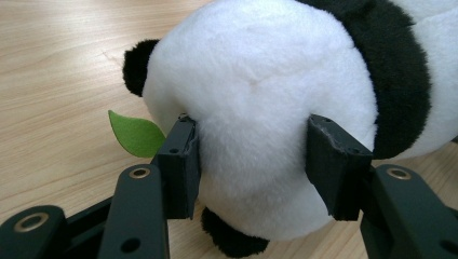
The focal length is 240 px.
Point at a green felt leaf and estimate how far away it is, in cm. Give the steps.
Location: (138, 135)
Edges: (129, 153), (138, 118)
Span in pixels = sqrt((138 - 129)**2 + (153 - 118)**2) = 36 px
Real span ~ 2.3 cm
Depth = focal length * real span / span in pixels = 240 * 2.3 / 36 = 15.3 cm
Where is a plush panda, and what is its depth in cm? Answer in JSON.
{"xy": [265, 62], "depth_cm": 8.7}
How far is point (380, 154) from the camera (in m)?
0.123
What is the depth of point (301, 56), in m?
0.089
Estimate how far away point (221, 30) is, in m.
0.092
